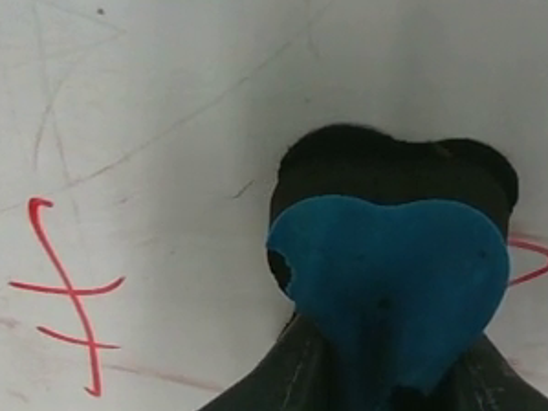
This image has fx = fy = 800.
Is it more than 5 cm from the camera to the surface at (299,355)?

yes

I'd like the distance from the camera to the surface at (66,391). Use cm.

18.7

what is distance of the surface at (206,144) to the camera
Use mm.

132

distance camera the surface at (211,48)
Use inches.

4.7

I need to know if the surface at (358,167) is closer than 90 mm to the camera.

no

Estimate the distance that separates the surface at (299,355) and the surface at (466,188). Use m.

0.035

